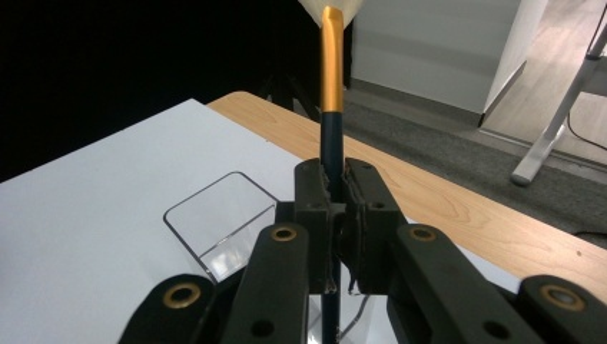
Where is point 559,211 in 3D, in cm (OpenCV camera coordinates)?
(94.1, 14.6, 113.4)

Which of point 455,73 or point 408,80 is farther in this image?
point 408,80

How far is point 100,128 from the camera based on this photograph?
86.0 centimetres

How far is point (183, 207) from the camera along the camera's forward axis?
0.207m

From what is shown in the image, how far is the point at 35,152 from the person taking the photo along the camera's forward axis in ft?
2.493

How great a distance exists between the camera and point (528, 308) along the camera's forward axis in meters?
0.055

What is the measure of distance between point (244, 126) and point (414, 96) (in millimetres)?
1411

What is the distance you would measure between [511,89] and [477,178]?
89.4 centimetres

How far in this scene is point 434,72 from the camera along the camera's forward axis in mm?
1546

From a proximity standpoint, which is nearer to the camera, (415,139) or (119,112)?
(119,112)

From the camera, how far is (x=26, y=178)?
0.399m

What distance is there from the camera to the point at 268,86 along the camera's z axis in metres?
1.372

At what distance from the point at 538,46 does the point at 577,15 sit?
97.5 centimetres

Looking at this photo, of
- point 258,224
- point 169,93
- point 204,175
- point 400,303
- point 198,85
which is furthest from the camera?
point 198,85

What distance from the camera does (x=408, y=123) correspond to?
1603 mm

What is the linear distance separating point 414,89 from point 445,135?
32.0 cm

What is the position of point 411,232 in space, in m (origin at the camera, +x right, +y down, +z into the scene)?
(0.025, 0.014, 0.071)

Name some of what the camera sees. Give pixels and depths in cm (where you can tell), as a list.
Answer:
- brush (329, 79)
- box (218, 218): 23.1 cm
